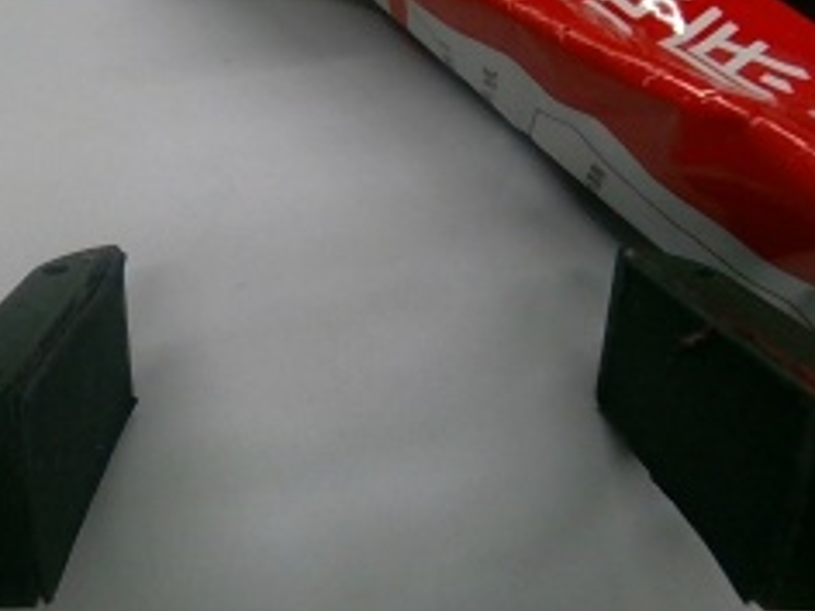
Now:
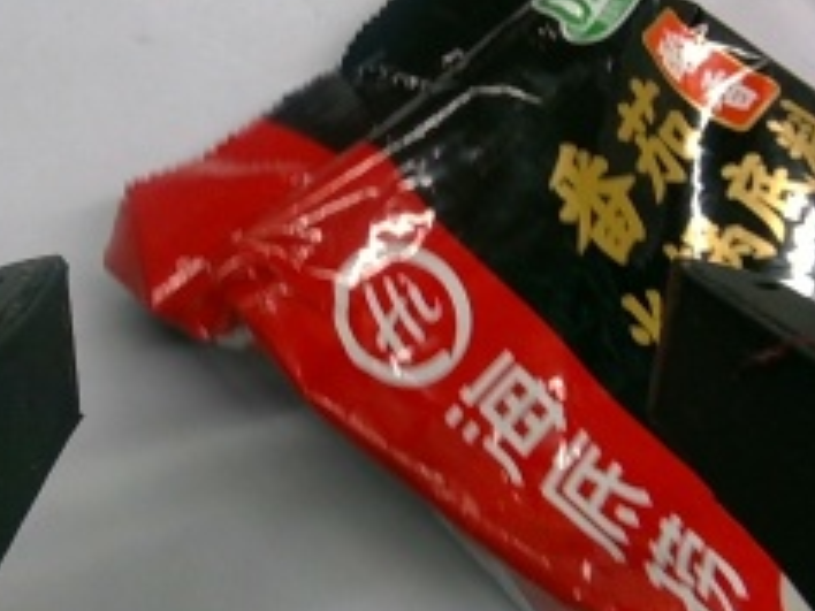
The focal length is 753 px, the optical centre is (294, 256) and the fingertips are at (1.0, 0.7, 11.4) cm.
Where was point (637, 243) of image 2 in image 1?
out of view
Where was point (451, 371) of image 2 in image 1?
out of view
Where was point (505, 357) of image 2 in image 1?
out of view
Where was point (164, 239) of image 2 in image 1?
out of view
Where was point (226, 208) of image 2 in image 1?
out of view
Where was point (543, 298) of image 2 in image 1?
out of view
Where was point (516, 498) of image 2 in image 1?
[636, 44]
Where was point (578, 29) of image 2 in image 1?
out of view
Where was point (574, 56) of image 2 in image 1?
out of view
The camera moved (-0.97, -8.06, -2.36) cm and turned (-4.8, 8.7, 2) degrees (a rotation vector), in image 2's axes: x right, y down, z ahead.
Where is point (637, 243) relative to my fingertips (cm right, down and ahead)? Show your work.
Match in image 1: out of view, so can't triangulate
Depth by eye: about 15.3 cm
Right of the camera = (x - centre x) * depth / focal length = (637 - 294) * 15.3 / 753 = 7.0 cm
Down from the camera = (y - centre y) * depth / focal length = (243 - 256) * 15.3 / 753 = -0.3 cm
From the fingertips = (right, down, depth) - fingertips = (7.0, -0.3, 15.3) - (1.0, 0.7, 11.4) = (6.0, -1.0, 3.9) cm
Would closing now pinch that exact spot? no
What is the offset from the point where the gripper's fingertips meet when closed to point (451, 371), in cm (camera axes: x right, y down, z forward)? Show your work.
Match in image 1: out of view, so can't triangulate
Depth by eye: about 13.8 cm
Right of the camera = (x - centre x) * depth / focal length = (451 - 294) * 13.8 / 753 = 2.9 cm
Down from the camera = (y - centre y) * depth / focal length = (371 - 256) * 13.8 / 753 = 2.1 cm
From the fingertips = (right, down, depth) - fingertips = (2.9, 2.1, 13.8) - (1.0, 0.7, 11.4) = (1.9, 1.4, 2.4) cm
Would closing now pinch that exact spot? no
